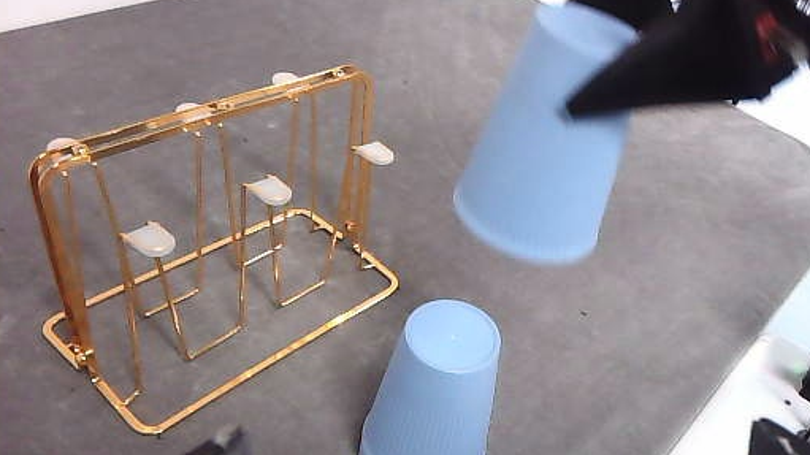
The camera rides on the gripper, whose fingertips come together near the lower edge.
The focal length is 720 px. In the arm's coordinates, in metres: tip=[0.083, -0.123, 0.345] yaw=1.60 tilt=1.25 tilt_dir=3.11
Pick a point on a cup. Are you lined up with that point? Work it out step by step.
Cup: pixel (428, 420)
Going straight down, the gripper lands: below the image
Offset right in the image ~ 0.000 m
Offset up in the image ~ 0.195 m
Image right, in the arm's axes = (cos(yaw), sin(yaw)) = (cos(1.60), sin(1.60)) = (-0.029, 1.000)
Image up, in the arm's axes = (-sin(yaw), cos(yaw)) = (-1.000, -0.029)
Move = offset right * image right + offset up * image up = 0.000 * (-0.029, 1.000) + 0.195 * (-1.000, -0.029) = (-0.195, -0.006) m
Target = tip + move = (0.083, -0.123) + (-0.195, -0.006) = (-0.112, -0.129) m
Distance to move = sqrt((-0.195)**2 + (-0.006)**2) = 0.195 m
Lined up (within 0.02 m)? 0.195 >= 0.02, so no
